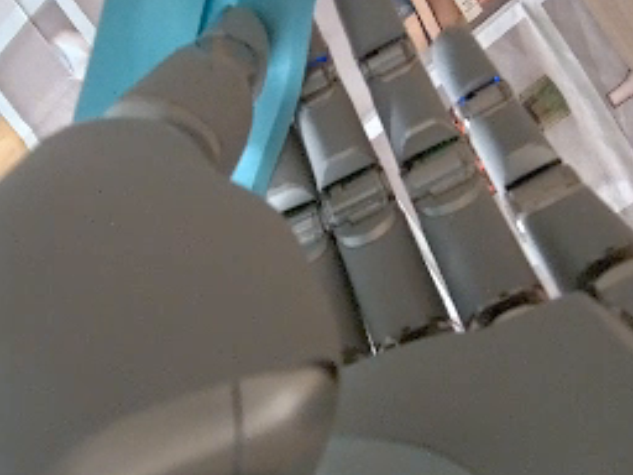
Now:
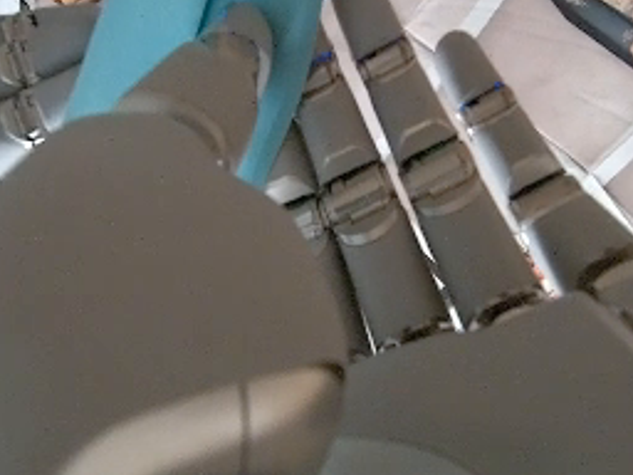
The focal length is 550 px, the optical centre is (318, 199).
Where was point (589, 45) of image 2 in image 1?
hidden
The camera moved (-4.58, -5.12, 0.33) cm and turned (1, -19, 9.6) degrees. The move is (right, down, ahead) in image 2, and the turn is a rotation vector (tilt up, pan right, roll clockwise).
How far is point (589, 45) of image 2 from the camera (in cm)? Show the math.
In image 1: hidden, so can't triangulate
Depth by eye ≈ 47.8 cm
